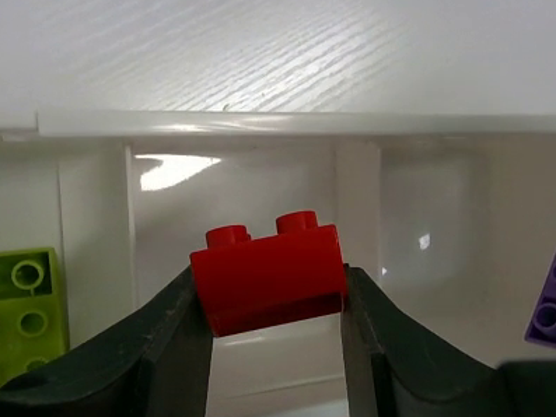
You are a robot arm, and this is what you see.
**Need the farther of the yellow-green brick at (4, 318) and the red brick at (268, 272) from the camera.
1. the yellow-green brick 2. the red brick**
1

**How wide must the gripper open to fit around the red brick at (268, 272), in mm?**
20 millimeters

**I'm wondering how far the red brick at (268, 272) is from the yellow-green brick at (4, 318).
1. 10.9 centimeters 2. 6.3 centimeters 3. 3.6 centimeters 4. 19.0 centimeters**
1

